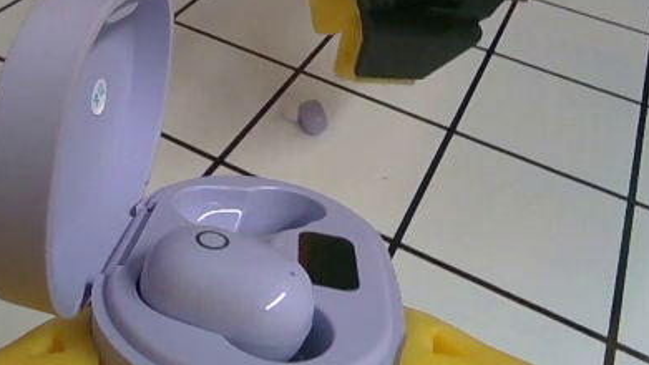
Input: If this picture were projected onto a screen, which side would the seated lavender earbud near (x=218, y=279) be on for the audience in front: left or right?
Output: Left
Input: To put the seated lavender earbud near (x=218, y=279) dead centre, is aiming the camera a bit more to the right the correct fix?
Output: No
